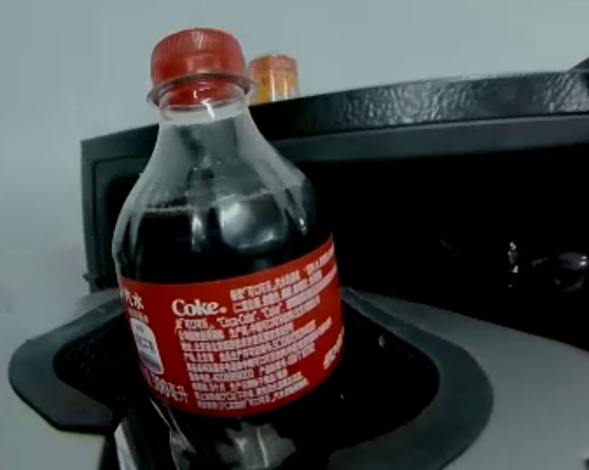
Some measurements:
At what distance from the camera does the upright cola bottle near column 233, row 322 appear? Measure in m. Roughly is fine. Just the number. 0.06
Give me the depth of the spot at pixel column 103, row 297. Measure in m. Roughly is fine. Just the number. 0.07
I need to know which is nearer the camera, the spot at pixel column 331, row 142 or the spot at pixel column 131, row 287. spot at pixel column 131, row 287
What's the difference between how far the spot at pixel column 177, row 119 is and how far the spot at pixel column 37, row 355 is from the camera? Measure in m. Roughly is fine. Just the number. 0.02
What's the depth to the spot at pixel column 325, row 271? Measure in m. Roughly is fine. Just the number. 0.07
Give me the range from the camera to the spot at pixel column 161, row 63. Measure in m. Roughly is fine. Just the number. 0.06
